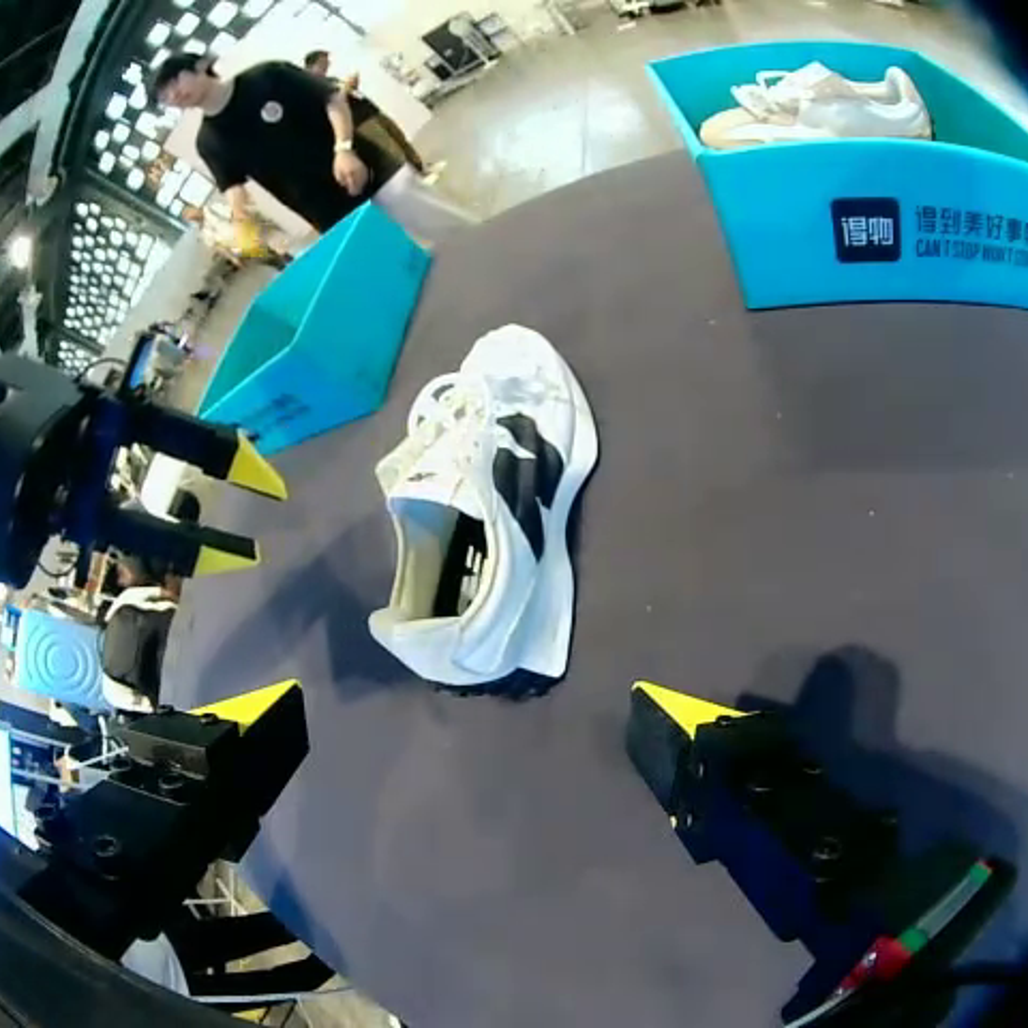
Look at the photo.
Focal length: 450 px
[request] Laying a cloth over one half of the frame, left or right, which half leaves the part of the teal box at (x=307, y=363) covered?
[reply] left
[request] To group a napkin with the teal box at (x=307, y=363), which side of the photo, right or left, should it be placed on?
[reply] left
